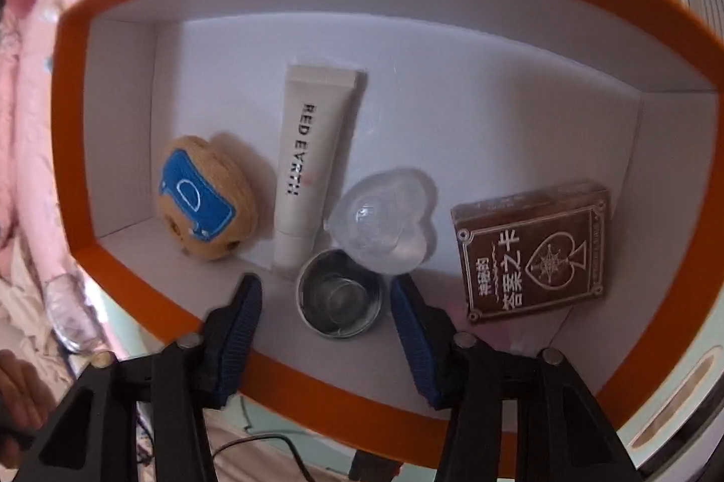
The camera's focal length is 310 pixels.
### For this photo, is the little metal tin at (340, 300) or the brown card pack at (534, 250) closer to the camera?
The brown card pack

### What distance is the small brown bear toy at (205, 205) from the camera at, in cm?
11.8 cm

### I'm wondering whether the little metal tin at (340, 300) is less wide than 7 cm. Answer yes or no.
Yes

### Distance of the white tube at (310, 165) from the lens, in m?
0.120 m

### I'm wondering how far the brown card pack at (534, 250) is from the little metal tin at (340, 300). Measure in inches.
2.8 in

